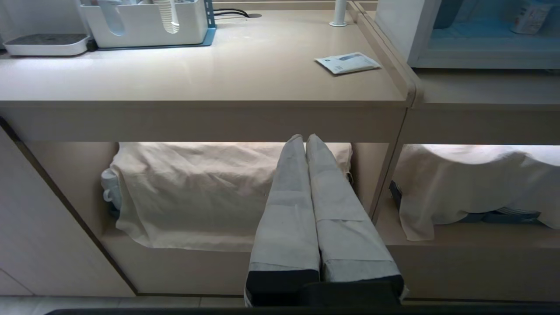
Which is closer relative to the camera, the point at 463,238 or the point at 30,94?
the point at 30,94

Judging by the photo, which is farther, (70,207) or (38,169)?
(70,207)

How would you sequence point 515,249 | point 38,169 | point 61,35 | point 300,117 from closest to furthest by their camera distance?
point 300,117, point 38,169, point 61,35, point 515,249

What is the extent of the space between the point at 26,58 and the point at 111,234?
52.9 cm

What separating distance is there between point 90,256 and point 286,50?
0.87 metres

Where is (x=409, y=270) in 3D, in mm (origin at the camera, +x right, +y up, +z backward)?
(433, -363, -952)

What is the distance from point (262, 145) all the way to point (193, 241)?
0.36 metres

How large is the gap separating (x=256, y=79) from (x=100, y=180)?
0.61 meters

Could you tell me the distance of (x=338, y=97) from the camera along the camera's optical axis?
1.749 feet

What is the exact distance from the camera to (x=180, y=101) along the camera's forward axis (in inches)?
21.01

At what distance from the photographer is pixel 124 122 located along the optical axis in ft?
1.86

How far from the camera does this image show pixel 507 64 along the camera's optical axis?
1.938 ft

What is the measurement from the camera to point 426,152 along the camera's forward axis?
81.1cm

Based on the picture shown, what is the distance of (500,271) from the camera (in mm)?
946

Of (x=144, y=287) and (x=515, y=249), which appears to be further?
(x=144, y=287)

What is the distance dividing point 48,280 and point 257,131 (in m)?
1.04

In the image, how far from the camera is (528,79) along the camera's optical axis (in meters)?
0.59

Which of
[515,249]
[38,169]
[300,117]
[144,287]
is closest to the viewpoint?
[300,117]

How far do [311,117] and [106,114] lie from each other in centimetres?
40.0

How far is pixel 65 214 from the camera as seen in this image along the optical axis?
76.5 cm

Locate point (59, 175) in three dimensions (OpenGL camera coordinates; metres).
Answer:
(-0.558, -0.033, -0.719)

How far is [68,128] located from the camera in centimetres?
58.3

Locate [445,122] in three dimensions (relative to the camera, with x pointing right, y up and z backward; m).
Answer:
(0.323, 0.078, -0.555)
